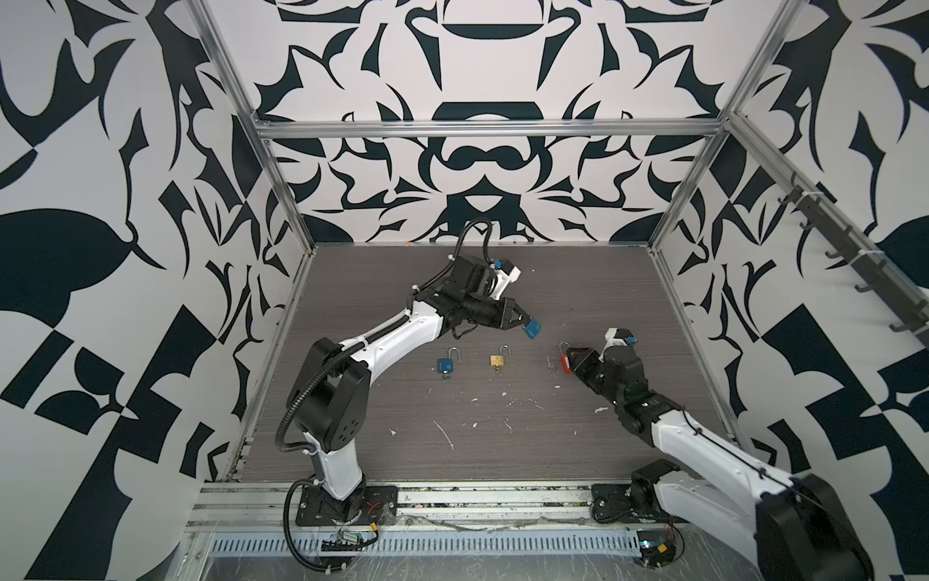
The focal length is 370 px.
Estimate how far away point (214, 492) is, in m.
0.785
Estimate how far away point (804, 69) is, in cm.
77.0
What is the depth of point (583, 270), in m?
1.218
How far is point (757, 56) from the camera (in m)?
0.823
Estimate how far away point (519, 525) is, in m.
0.736
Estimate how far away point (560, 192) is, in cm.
113.9
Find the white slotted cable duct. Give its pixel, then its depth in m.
(430, 543), 0.716 m
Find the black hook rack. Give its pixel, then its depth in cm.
(915, 312), 51.2 cm
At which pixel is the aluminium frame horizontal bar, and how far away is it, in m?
(701, 128), 0.965 m
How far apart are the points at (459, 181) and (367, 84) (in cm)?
35.7
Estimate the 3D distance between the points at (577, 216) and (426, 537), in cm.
98.6
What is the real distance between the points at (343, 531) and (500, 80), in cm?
103.1
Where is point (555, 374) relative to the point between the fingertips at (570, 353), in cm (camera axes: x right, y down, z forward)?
-1.9, 6.8, 6.3
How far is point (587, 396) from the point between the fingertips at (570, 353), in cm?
12.8
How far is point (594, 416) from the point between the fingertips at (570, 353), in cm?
16.3
